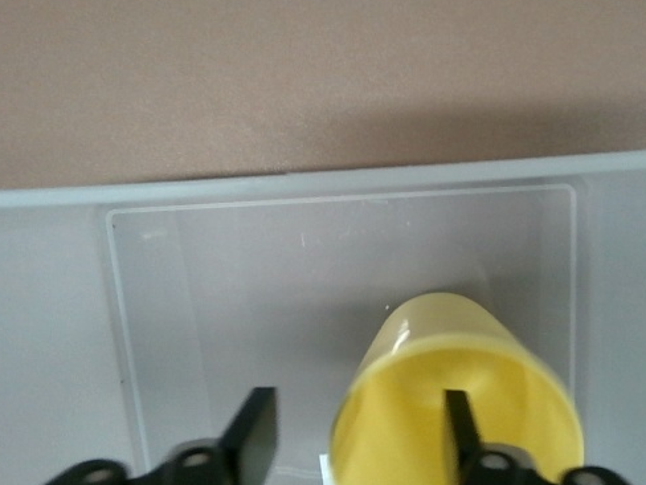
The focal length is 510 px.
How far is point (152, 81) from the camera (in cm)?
22.2
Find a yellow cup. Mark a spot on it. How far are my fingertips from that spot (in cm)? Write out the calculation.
Where the fingertips would meet: pixel (359, 434), depth ≈ 16.4 cm
Yellow cup: pixel (438, 343), depth ≈ 15.5 cm
Forward = object depth - fingertip depth = 15.5 - 16.4 = -0.9 cm
Right of the fingertips ≈ 2.4 cm
Down from the fingertips ≈ -3.1 cm
Total distance = √(forward² + right² + down²) = √((-0.9)² + 2.4² + (-3.1)²) = 4.0 cm
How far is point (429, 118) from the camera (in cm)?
22.1
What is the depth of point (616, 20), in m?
0.212
